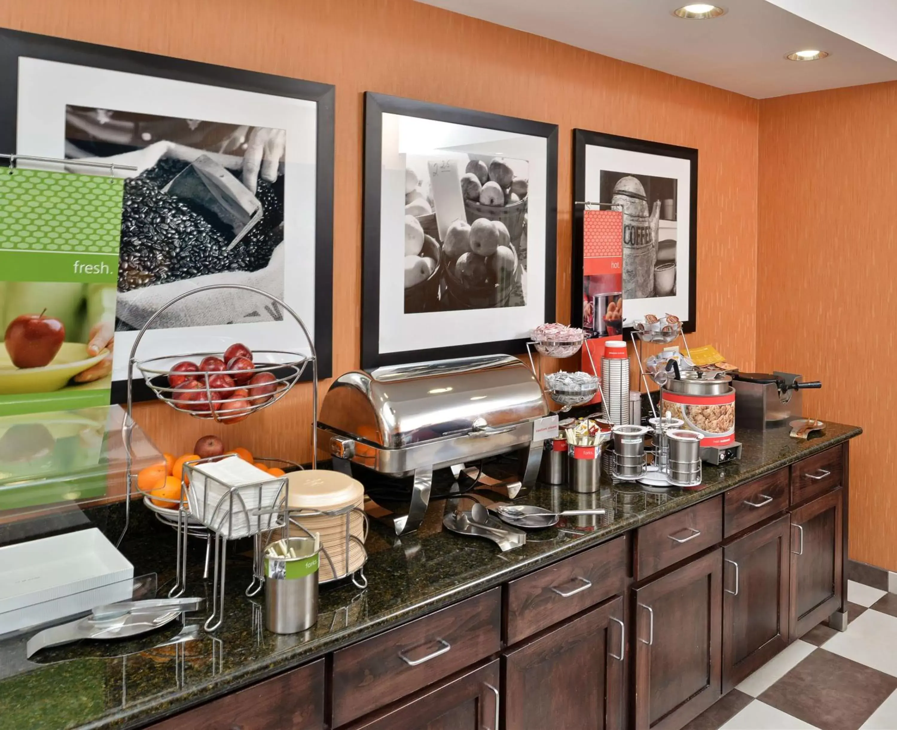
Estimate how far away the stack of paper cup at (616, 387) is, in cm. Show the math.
Endpoints: (615, 340), (615, 425)
Actual size ~ 29.7 cm
Apparent size = 425 - 340 = 85 px
Focal length ~ 730 px
Depth = focal length * actual size / apparent size = 730 * 29.7 / 85 = 255.1 cm
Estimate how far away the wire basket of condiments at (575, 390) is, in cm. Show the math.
Endpoints: (545, 387), (599, 387)
Actual size ~ 16.9 cm
Apparent size = 599 - 545 = 54 px
Depth = focal length * actual size / apparent size = 730 * 16.9 / 54 = 228.5 cm
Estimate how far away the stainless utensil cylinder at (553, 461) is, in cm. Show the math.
Endpoints: (555, 438), (553, 485)
Actual size ~ 13.7 cm
Apparent size = sqrt((555 - 553)**2 + (485 - 438)**2) = 47 px
Depth = focal length * actual size / apparent size = 730 * 13.7 / 47 = 212.8 cm
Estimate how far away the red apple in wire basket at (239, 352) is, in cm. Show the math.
Endpoints: (223, 354), (252, 354)
Actual size ~ 6.7 cm
Apparent size = 252 - 223 = 29 px
Depth = focal length * actual size / apparent size = 730 * 6.7 / 29 = 168.7 cm
